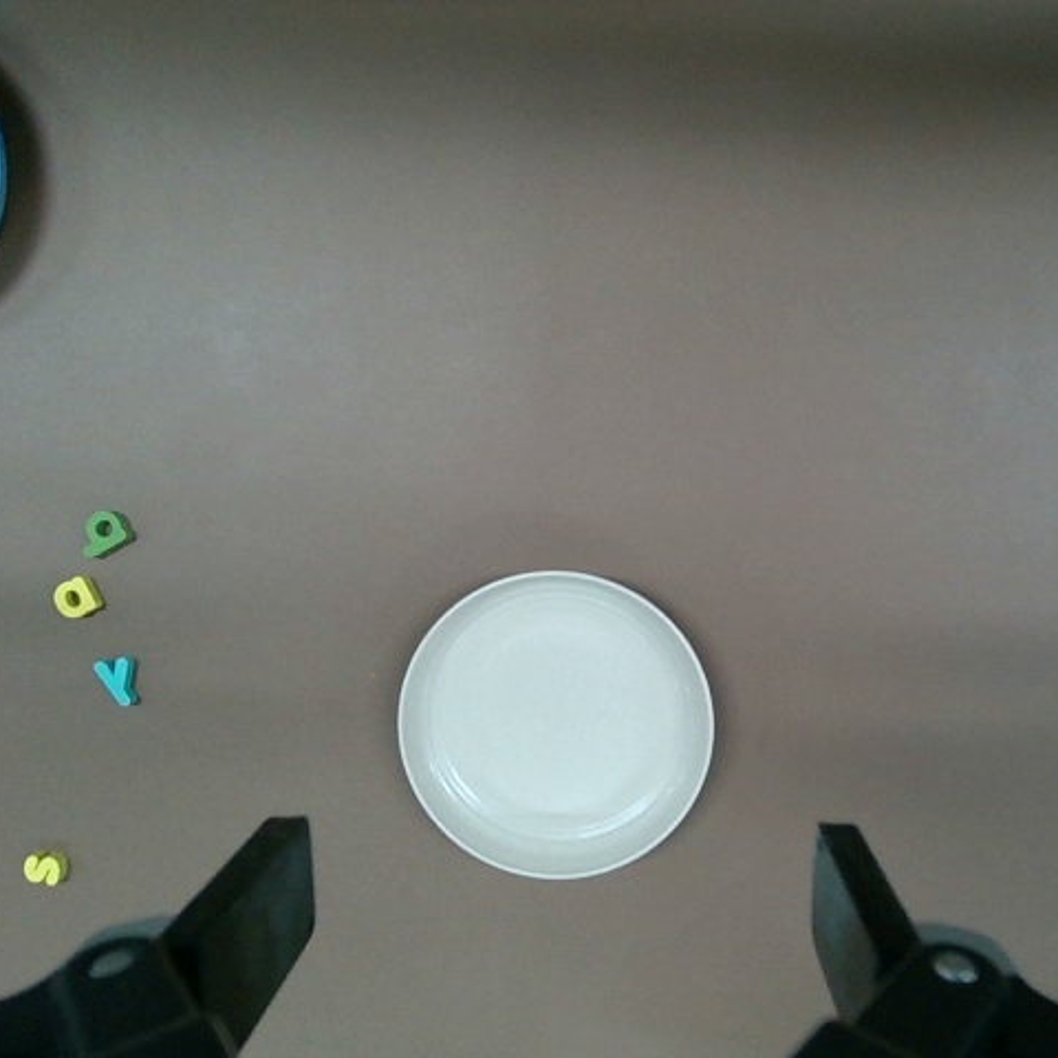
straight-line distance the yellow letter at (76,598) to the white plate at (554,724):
33 cm.
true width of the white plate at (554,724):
20 cm.
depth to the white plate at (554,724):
55 cm.
